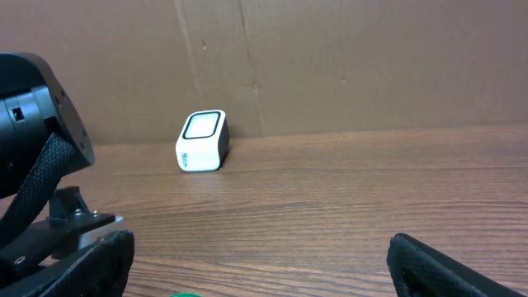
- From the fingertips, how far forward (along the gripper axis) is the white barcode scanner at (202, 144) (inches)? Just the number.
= 15.7
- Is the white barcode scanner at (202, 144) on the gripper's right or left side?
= left
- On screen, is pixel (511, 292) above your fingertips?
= no
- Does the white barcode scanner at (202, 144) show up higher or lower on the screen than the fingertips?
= higher
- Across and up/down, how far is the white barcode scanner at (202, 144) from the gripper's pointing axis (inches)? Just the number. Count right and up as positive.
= (-4.6, -5.4)
